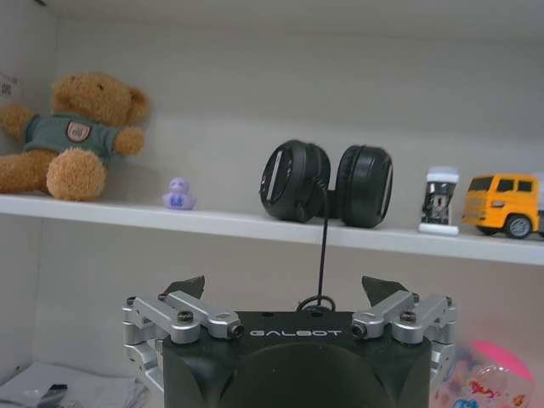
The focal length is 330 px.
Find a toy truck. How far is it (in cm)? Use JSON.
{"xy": [505, 201], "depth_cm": 43.1}
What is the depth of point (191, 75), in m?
0.592
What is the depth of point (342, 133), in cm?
57.6
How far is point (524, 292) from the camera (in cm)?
55.5
